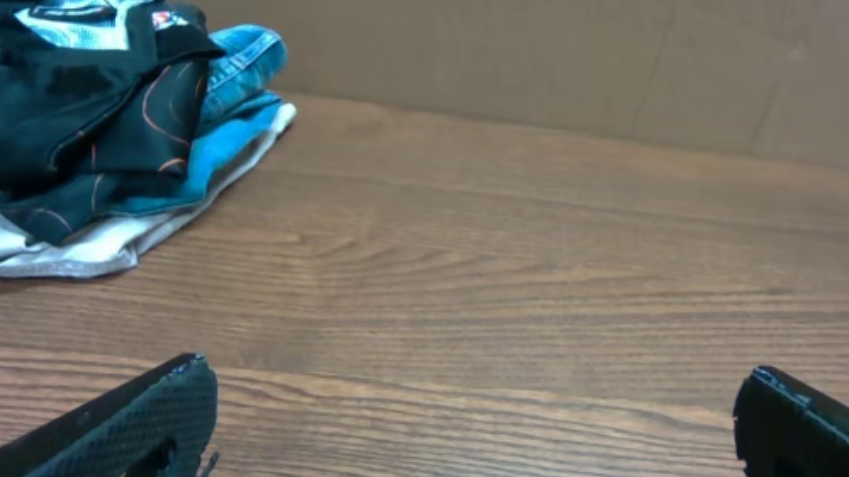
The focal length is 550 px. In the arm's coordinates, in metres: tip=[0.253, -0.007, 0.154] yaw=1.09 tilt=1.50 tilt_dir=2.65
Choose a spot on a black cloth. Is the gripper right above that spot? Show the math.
Black cloth: pixel (65, 121)
Spot straight below the gripper: below the picture
Error right in the picture: about -0.227 m
Error up in the picture: about 0.225 m
Picture right, in the arm's axes = (cos(yaw), sin(yaw)) = (cos(1.09), sin(1.09)) = (0.462, 0.887)
Picture up, in the arm's axes = (-sin(yaw), cos(yaw)) = (-0.887, 0.462)
Move = error right * picture right + error up * picture up = -0.227 * (0.462, 0.887) + 0.225 * (-0.887, 0.462) = (-0.304, -0.097) m
Goal = tip + move = (0.253, -0.007) + (-0.304, -0.097) = (-0.051, -0.104) m
Length of the move = sqrt((-0.304)^2 + (-0.097)^2) = 0.319 m
Lined up (within 0.02 m)? 0.319 >= 0.02, so no
